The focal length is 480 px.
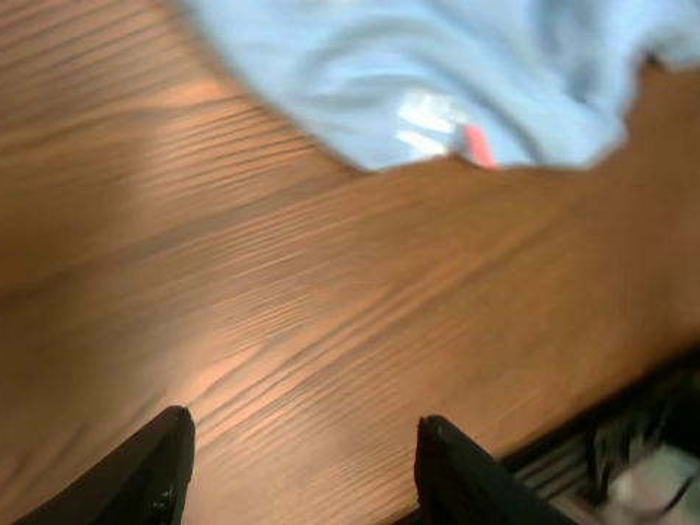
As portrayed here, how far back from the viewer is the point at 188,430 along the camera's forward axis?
9.3cm

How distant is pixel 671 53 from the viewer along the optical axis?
393 mm

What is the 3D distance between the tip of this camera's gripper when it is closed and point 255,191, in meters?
0.205

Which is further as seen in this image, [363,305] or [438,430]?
[363,305]

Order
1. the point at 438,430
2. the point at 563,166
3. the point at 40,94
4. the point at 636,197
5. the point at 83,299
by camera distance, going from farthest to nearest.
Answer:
the point at 636,197, the point at 563,166, the point at 83,299, the point at 40,94, the point at 438,430

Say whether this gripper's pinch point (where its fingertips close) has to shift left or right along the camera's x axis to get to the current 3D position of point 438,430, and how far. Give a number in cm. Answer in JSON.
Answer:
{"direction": "right", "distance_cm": 2.5}

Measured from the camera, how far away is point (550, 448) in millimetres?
440

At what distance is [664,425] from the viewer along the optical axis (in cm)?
44.4

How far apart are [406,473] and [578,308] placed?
20.3cm

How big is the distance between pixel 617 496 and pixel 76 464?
470 mm

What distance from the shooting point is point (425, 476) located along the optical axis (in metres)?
0.090

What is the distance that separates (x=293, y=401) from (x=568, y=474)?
285mm

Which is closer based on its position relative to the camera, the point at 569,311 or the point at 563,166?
the point at 563,166

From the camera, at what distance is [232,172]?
27.0 cm

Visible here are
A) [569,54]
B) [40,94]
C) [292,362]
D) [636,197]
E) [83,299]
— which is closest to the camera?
[40,94]

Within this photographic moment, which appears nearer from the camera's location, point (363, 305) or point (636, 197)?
point (363, 305)

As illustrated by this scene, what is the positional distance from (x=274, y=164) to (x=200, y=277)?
8.1cm

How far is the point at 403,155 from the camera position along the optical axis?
0.309m

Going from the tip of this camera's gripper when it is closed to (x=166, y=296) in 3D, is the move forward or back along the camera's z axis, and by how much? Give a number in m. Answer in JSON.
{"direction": "forward", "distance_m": 0.177}

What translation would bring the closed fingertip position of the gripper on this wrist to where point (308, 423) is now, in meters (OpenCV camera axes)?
(-0.021, 0.082, 0.243)

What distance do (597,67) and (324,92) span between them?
0.652 ft

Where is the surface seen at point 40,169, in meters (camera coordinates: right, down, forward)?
(-0.158, -0.047, 0.228)

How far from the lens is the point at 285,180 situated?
0.285 metres

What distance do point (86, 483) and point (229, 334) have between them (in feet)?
0.784

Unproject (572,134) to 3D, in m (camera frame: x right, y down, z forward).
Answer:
(0.157, -0.091, 0.350)

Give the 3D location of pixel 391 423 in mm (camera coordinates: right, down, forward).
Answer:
(31, 125, 371)

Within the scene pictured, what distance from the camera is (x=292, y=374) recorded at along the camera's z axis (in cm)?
32.2
